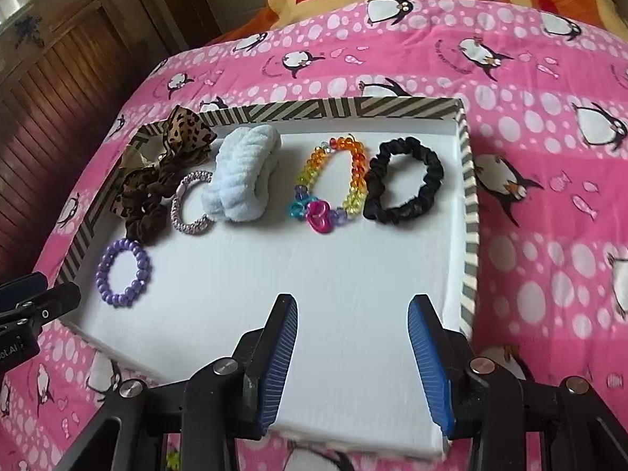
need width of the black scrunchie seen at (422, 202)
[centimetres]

Probably around 4.9 cm.

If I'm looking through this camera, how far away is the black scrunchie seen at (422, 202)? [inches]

Estimated at 8.1 in.

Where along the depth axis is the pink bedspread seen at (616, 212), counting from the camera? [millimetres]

Roughly 178 mm from the viewpoint.

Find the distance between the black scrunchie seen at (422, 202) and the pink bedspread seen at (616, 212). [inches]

My estimate is 5.9 in.

